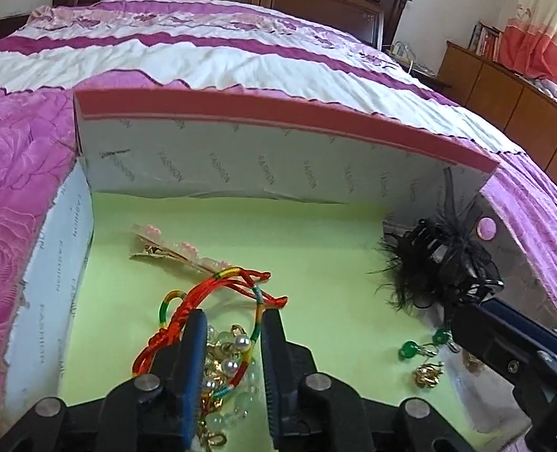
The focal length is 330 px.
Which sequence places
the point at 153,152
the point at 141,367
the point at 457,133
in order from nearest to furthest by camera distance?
the point at 141,367 < the point at 153,152 < the point at 457,133

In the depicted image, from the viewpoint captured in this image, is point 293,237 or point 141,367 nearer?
point 141,367

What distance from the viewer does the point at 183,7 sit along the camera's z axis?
107.0 centimetres

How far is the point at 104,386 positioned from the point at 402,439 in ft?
0.37

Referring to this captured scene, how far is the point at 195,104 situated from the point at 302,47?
85.6cm

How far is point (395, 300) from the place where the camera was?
186 millimetres

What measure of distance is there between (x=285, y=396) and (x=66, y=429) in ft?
0.18

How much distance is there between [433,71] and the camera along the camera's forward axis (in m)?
1.96

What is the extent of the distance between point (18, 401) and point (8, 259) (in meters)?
0.10

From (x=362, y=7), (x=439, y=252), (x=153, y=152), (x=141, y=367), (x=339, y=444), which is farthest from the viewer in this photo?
(x=362, y=7)

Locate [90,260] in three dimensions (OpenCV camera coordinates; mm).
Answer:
(-100, 18, 152)

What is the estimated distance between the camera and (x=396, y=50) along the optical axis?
172.3 cm

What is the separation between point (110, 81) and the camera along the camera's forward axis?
30.5 centimetres

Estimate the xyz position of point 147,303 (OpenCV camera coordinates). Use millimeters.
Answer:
(-63, 38, 145)

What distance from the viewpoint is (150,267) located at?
0.16m

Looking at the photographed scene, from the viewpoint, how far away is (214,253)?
0.571 ft

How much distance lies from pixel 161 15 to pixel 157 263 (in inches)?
47.00

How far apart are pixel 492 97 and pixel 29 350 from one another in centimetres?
219.3

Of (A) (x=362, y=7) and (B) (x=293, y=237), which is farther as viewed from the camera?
(A) (x=362, y=7)

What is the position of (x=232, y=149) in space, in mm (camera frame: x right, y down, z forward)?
(-23, -39, 163)

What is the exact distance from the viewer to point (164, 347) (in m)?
0.09

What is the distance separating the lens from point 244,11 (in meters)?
1.13
